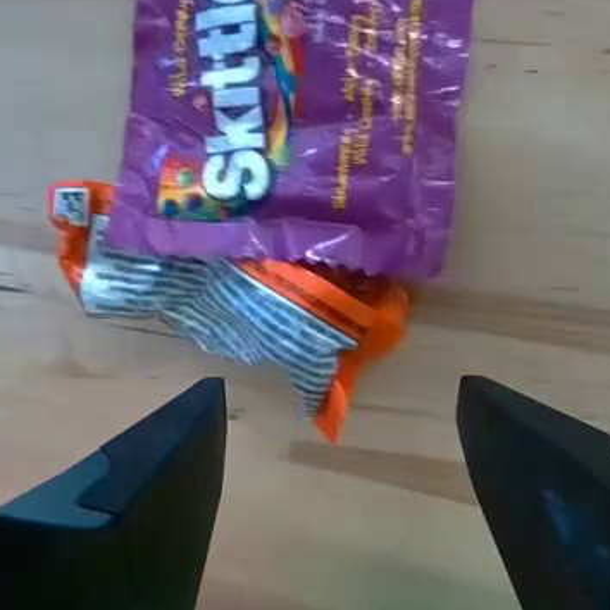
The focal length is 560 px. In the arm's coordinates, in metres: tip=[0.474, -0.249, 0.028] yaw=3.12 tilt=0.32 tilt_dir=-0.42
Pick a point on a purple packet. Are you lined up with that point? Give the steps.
Purple packet: pixel (298, 112)
Where the gripper would land: (364, 387)
Error right in the image ≈ -0.016 m
Error up in the image ≈ 0.055 m
Image right, in the arm's axes = (cos(yaw), sin(yaw)) = (cos(3.12), sin(3.12)) = (-1.000, 0.022)
Image up, in the arm's axes = (-sin(yaw), cos(yaw)) = (-0.022, -1.000)
Move = error right × image right + error up × image up = -0.016 × (-1.000, 0.022) + 0.055 × (-0.022, -1.000) = (0.015, -0.055) m
Goal = tip + move = (0.474, -0.249) + (0.015, -0.055) = (0.489, -0.304) m
Distance to move = √(0.015² + (-0.055)²) = 0.057 m
Lined up (within 0.02 m)? 0.057 ≥ 0.02, so no
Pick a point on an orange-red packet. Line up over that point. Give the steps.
Orange-red packet: pixel (254, 312)
Where the gripper would land: (364, 387)
Error right in the image ≈ -0.021 m
Error up in the image ≈ 0.016 m
Image right, in the arm's axes = (cos(yaw), sin(yaw)) = (cos(3.12), sin(3.12)) = (-1.000, 0.022)
Image up, in the arm's axes = (-sin(yaw), cos(yaw)) = (-0.022, -1.000)
Move = error right × image right + error up × image up = -0.021 × (-1.000, 0.022) + 0.016 × (-0.022, -1.000) = (0.021, -0.016) m
Goal = tip + move = (0.474, -0.249) + (0.021, -0.016) = (0.495, -0.265) m
Distance to move = √(0.021² + (-0.016)²) = 0.026 m
Lined up already (within 0.02 m)? 0.026 ≥ 0.02, so no
